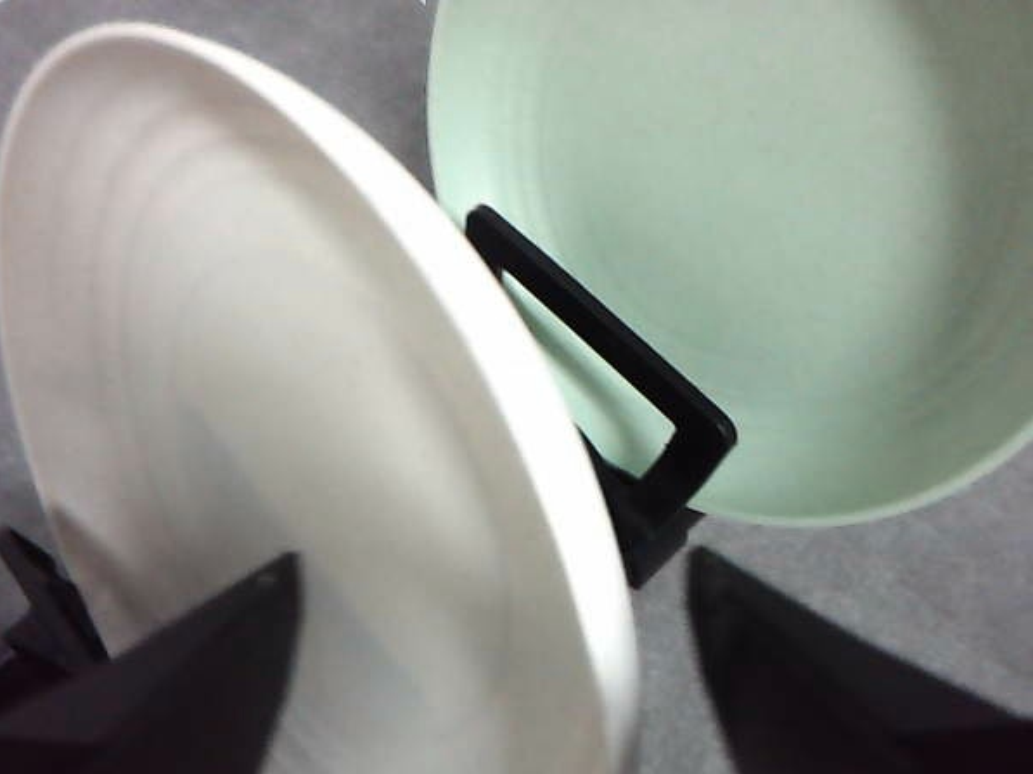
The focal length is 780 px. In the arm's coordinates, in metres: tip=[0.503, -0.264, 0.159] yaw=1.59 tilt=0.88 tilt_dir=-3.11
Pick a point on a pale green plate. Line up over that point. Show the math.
Pale green plate: pixel (789, 186)
Spot straight below the gripper: (493, 575)
Error right in the image ~ 0.079 m
Error up in the image ~ 0.116 m
Image right, in the arm's axes = (cos(yaw), sin(yaw)) = (cos(1.59), sin(1.59)) = (-0.019, 1.000)
Image up, in the arm's axes = (-sin(yaw), cos(yaw)) = (-1.000, -0.019)
Move = error right * image right + error up * image up = 0.079 * (-0.019, 1.000) + 0.116 * (-1.000, -0.019) = (-0.118, 0.077) m
Target = tip + move = (0.503, -0.264) + (-0.118, 0.077) = (0.385, -0.187) m
Length of the move = sqrt((-0.118)**2 + 0.077**2) = 0.141 m
Lined up before moving (within 0.02 m)? 0.141 >= 0.02, so no
